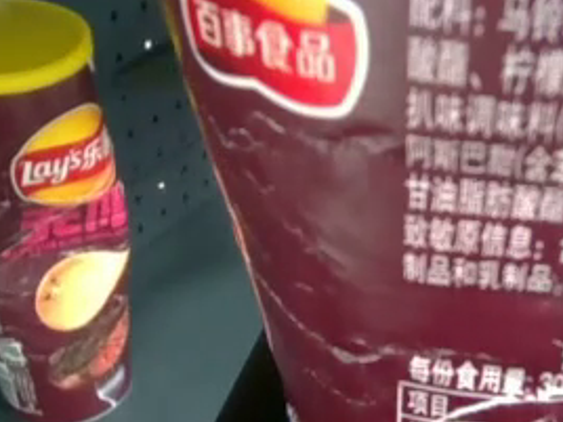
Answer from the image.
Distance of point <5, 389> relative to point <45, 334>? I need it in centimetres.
4.8 cm or so.
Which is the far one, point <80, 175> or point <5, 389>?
It would be point <5, 389>.
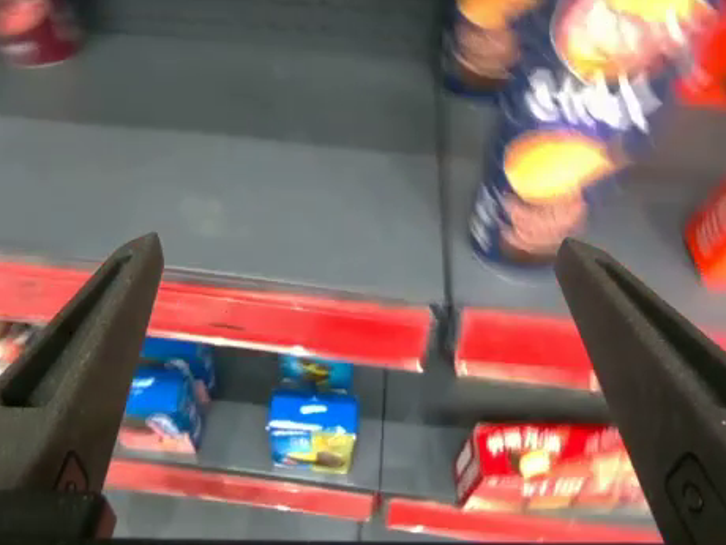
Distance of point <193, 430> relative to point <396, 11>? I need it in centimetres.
51.1 cm or so.
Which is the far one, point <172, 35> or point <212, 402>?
It would be point <212, 402>.
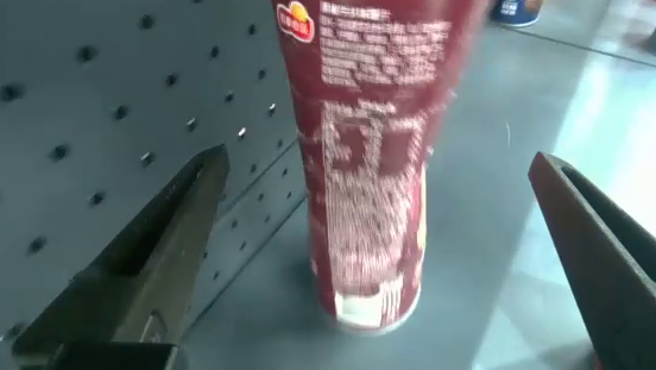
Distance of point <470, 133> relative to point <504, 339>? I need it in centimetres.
19.7 cm or so.
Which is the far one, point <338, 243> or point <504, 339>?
It would be point <504, 339>.
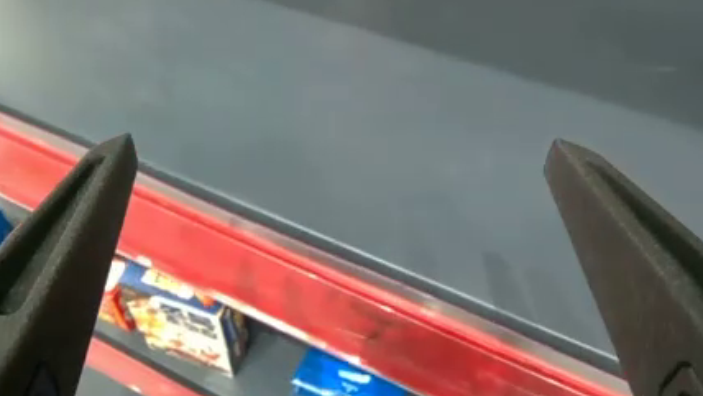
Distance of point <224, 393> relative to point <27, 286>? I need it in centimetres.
51.7 cm or so.
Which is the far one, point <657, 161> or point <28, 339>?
It would be point <657, 161>.
